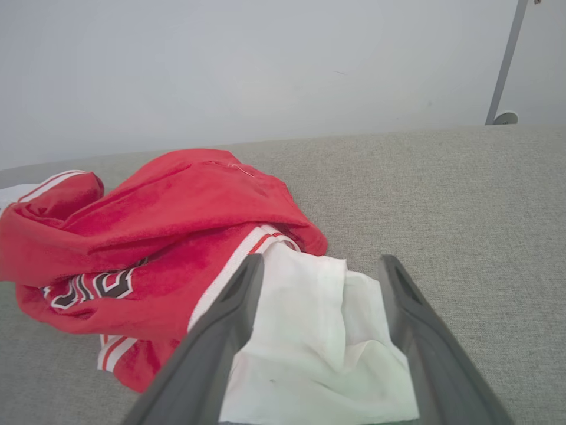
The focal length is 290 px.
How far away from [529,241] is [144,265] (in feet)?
0.88

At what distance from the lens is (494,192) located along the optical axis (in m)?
0.24

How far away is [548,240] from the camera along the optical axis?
7.63 inches

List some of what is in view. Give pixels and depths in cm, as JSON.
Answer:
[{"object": "thin metal pole", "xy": [503, 64], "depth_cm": 41.2}, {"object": "pale wall", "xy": [235, 71], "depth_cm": 49.2}]

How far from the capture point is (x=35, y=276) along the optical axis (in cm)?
20.3

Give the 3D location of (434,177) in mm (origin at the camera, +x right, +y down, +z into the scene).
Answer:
(144, -33, 263)

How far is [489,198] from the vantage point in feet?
0.76

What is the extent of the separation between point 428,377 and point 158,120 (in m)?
0.63

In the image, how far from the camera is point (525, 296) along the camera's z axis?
0.564 ft

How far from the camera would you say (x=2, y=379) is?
225 millimetres

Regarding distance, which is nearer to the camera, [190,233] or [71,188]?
[190,233]

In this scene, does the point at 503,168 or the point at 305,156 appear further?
the point at 305,156

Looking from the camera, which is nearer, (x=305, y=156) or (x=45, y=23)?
(x=305, y=156)

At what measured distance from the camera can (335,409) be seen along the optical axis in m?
0.15

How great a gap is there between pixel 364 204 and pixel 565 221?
6.20 inches

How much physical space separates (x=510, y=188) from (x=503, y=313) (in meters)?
0.12

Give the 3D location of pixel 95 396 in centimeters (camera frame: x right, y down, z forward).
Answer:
(-12.0, 11.9, 20.0)

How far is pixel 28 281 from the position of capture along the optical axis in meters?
0.20
